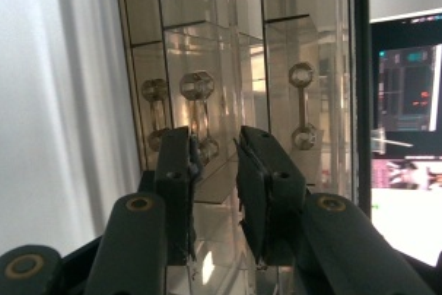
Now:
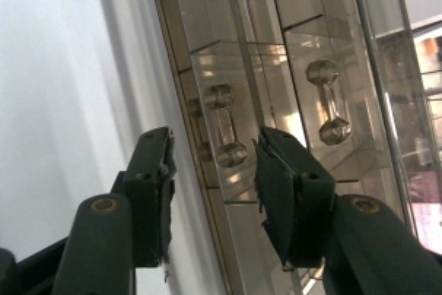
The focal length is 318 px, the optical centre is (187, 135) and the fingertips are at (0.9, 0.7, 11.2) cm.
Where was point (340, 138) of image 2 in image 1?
[309, 143]
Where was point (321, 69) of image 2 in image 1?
[302, 72]
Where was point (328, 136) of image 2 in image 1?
[299, 141]
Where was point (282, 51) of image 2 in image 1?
[257, 44]
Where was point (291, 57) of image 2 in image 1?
[268, 53]
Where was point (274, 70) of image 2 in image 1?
[246, 62]
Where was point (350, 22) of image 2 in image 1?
[337, 27]
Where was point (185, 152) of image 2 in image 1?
[130, 137]
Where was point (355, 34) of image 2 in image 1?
[338, 40]
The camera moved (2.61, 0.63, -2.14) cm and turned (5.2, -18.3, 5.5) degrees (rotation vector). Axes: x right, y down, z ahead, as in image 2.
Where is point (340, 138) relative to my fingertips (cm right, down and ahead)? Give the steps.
Match in image 1: (309, 143)
Lens distortion: small
Without the rotation = (309, 143) rotated by (-5.2, 18.3, -5.5) degrees = (450, 157)
Parallax in x = 450 - 340 = 110 px
Pixels from centre = 450 - 187 = 263 px
Depth = (focal length × move right - pixels from centre × move ahead) / parallax = (318 × 2.61 - 263 × (-2.14)) / 110 = (829.98 - (-562.82)) / 110 = 1392.8 / 110 = 12.7 cm
Right of the camera = (x - centre x) × depth / focal length = (340 - 187) × 12.7 / 318 = 6.1 cm
Down from the camera = (y - centre y) × depth / focal length = (138 - 135) × 12.7 / 318 = 0.1 cm
Offset = (right, down, depth) - fingertips = (6.1, 0.1, 12.7) - (0.9, 0.7, 11.2) = (5.2, -0.6, 1.5) cm
Is that point where the fingertips would close? no
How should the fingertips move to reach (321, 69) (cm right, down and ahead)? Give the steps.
Match in image 1: (302, 72)
Lens distortion: small
Without the rotation = (302, 72) rotated by (-5.2, 18.3, -5.5) degrees = (426, 75)
Parallax in x = 426 - 321 = 105 px
Pixels from centre = 426 - 187 = 239 px
Depth = (focal length × move right - pixels from centre × move ahead) / parallax = (318 × 2.61 - 239 × (-2.14)) / 105 = (829.98 - (-511.46)) / 105 = 1341.44 / 105 = 12.8 cm
Right of the camera = (x - centre x) × depth / focal length = (321 - 187) × 12.8 / 318 = 5.4 cm
Down from the camera = (y - centre y) × depth / focal length = (69 - 135) × 12.8 / 318 = -2.7 cm
Offset = (right, down, depth) - fingertips = (5.4, -2.7, 12.8) - (0.9, 0.7, 11.2) = (4.5, -3.4, 1.6) cm
Is that point where the fingertips would close? no
